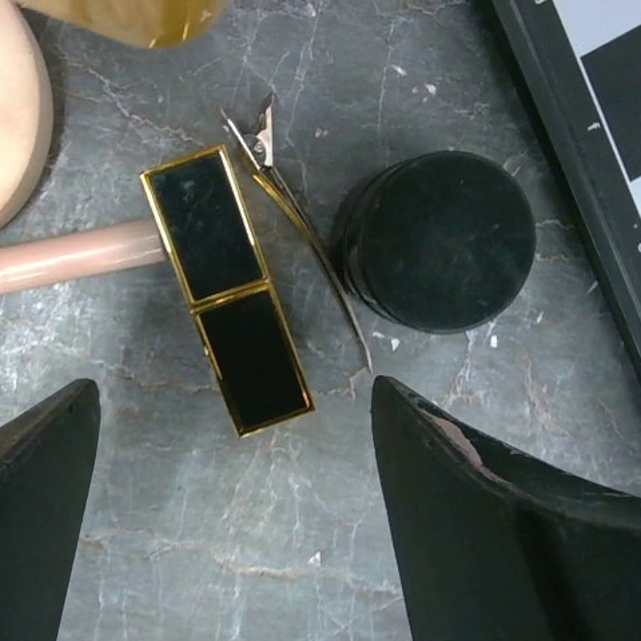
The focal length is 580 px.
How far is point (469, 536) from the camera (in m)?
0.085
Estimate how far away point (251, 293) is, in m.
0.150
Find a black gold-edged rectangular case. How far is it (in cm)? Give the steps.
Location: (194, 192)
Edge pixels: (181, 157), (274, 422)
Size in pixels = √((274 − 181)² + (422 − 157)²) = 281 px
True size ≈ 7.3 cm
Depth = focal length × true size ÷ size in pixels = 580 × 7.3 ÷ 281 = 15.1 cm
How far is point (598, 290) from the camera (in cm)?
17.7
